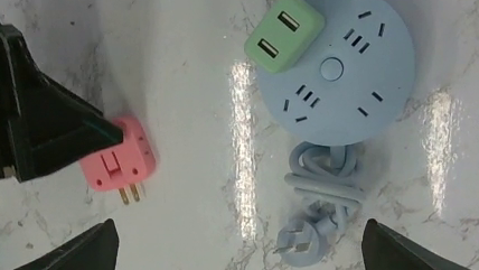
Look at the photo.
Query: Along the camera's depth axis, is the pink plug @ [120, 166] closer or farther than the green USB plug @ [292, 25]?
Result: farther
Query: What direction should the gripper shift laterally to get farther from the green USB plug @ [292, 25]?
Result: left
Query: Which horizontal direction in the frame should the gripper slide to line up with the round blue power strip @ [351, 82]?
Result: right
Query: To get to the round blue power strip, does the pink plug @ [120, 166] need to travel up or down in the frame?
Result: up
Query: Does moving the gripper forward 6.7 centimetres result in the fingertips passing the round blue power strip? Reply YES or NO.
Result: NO
